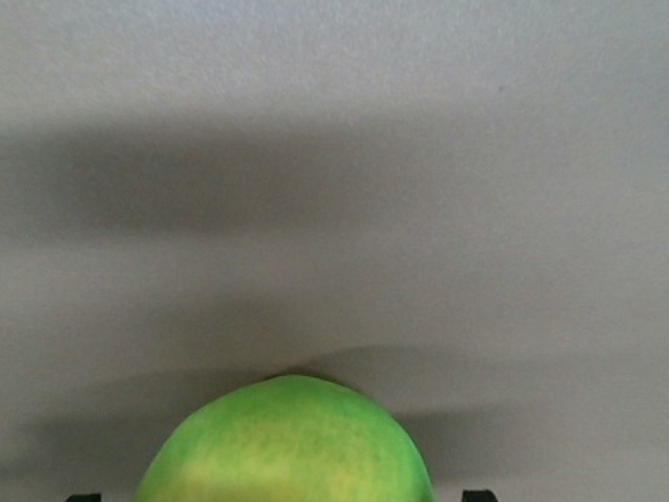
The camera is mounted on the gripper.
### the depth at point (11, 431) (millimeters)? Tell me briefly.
Around 176 millimetres.

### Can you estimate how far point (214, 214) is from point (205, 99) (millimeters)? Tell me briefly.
Estimated: 29 millimetres.

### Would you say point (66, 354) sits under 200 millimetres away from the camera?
yes

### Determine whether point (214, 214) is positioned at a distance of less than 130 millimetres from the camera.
no

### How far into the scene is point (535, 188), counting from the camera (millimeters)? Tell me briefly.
Maybe 165 millimetres.

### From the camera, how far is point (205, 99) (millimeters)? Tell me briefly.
Roughly 152 millimetres from the viewpoint.

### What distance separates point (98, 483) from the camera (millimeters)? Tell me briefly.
Roughly 184 millimetres.

